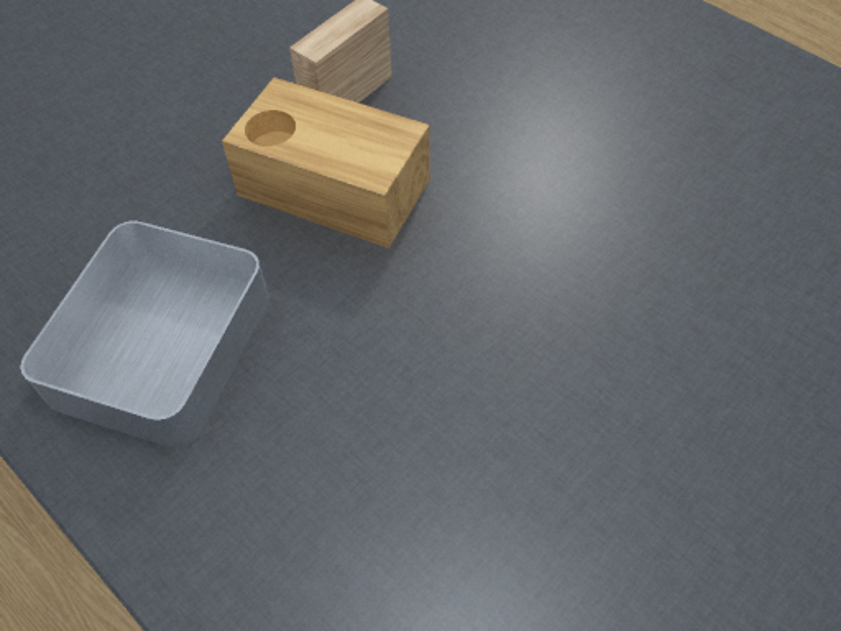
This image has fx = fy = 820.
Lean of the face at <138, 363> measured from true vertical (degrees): 90
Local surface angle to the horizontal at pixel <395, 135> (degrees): 0
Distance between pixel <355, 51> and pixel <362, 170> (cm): 10.8
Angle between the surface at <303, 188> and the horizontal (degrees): 90
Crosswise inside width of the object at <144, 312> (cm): 8.7
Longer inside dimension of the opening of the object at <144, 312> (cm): 10.4
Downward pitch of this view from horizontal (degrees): 56
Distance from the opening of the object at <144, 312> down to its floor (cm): 3.0
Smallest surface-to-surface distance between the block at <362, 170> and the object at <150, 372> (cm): 5.4
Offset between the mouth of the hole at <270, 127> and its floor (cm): 1.7
